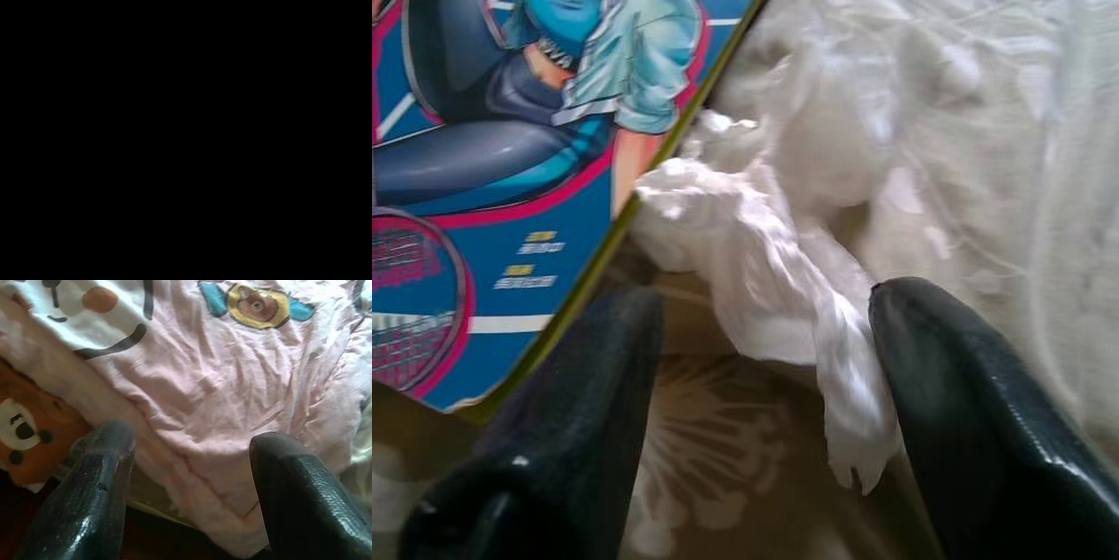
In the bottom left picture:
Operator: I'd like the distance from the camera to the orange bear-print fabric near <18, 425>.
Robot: I'd say 0.292 meters.
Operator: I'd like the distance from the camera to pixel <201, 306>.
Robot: I'd say 0.322 meters.
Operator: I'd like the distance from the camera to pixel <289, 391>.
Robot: I'd say 0.287 meters.
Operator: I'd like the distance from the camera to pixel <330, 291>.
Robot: I'd say 0.377 meters.
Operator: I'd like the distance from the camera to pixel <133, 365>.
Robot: I'd say 0.278 meters.
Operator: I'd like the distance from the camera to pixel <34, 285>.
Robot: I'd say 0.277 meters.
